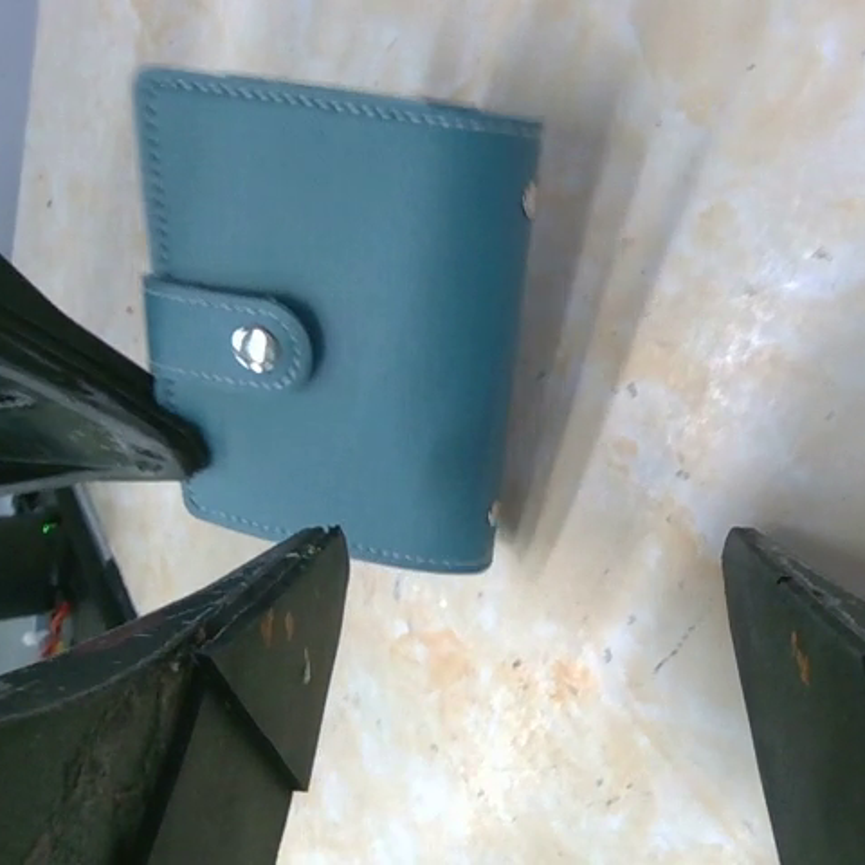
- Would moving the gripper 10 centimeters in its pointing direction leave it still before the card holder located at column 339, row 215? Write 1 for yes and 0 for no.
- 0
- Would the tool's pointing direction hit within 3 centimeters of the card holder? Write 1 for yes and 0 for no.
- 0
